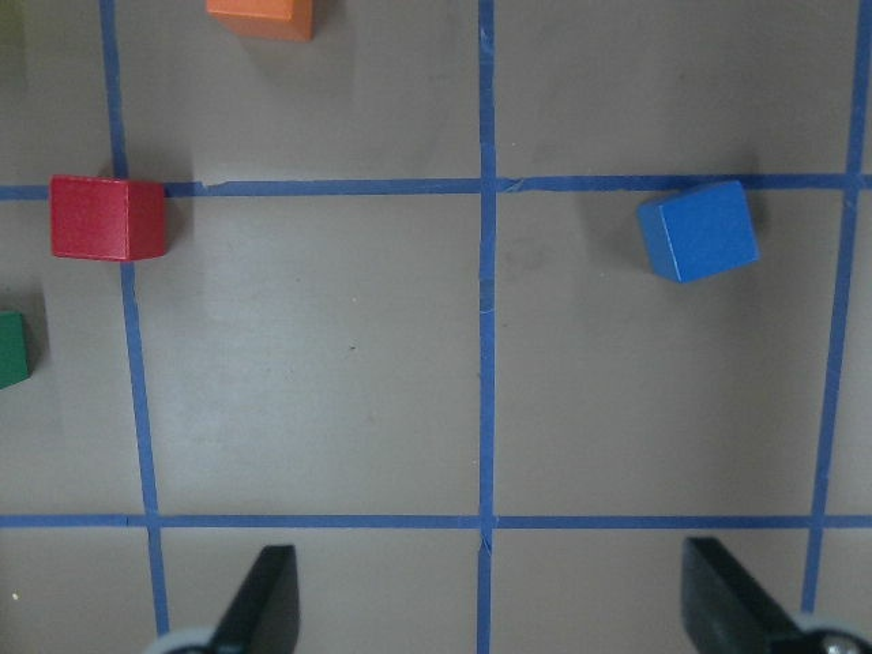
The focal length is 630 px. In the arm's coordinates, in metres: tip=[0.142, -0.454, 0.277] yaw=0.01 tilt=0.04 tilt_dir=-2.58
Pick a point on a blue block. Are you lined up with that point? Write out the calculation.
Blue block: at (698, 230)
Where the gripper would land: (471, 364)
Offset right in the picture ≈ 0.134 m
Offset up in the picture ≈ 0.088 m
Picture right, in the arm's axes = (cos(yaw), sin(yaw)) = (cos(0.01), sin(0.01)) = (1.000, 0.010)
Picture up, in the arm's axes = (-sin(yaw), cos(yaw)) = (-0.010, 1.000)
Move = offset right · picture right + offset up · picture up = 0.134 · (1.000, 0.010) + 0.088 · (-0.010, 1.000) = (0.133, 0.089) m
Target = tip + move = (0.142, -0.454) + (0.133, 0.089) = (0.275, -0.365) m
Length of the move = √(0.133² + 0.089²) = 0.160 m
Lined up (within 0.02 m)? 0.160 ≥ 0.02, so no
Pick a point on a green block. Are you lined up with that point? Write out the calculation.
Green block: at (14, 353)
Where the gripper would land: (471, 364)
Offset right in the picture ≈ -0.314 m
Offset up in the picture ≈ 0.014 m
Picture right, in the arm's axes = (cos(yaw), sin(yaw)) = (cos(0.01), sin(0.01)) = (1.000, 0.010)
Picture up, in the arm's axes = (-sin(yaw), cos(yaw)) = (-0.010, 1.000)
Move = offset right · picture right + offset up · picture up = -0.314 · (1.000, 0.010) + 0.014 · (-0.010, 1.000) = (-0.314, 0.011) m
Target = tip + move = (0.142, -0.454) + (-0.314, 0.011) = (-0.172, -0.443) m
Length of the move = √((-0.314)² + 0.011²) = 0.314 m
Lined up (within 0.02 m)? 0.314 ≥ 0.02, so no
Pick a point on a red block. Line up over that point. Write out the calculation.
Red block: at (104, 218)
Where the gripper would land: (471, 364)
Offset right in the picture ≈ -0.219 m
Offset up in the picture ≈ 0.101 m
Picture right, in the arm's axes = (cos(yaw), sin(yaw)) = (cos(0.01), sin(0.01)) = (1.000, 0.010)
Picture up, in the arm's axes = (-sin(yaw), cos(yaw)) = (-0.010, 1.000)
Move = offset right · picture right + offset up · picture up = -0.219 · (1.000, 0.010) + 0.101 · (-0.010, 1.000) = (-0.220, 0.099) m
Target = tip + move = (0.142, -0.454) + (-0.220, 0.099) = (-0.078, -0.355) m
Length of the move = √((-0.220)² + 0.099²) = 0.241 m
Lined up already (within 0.02 m)? 0.241 ≥ 0.02, so no
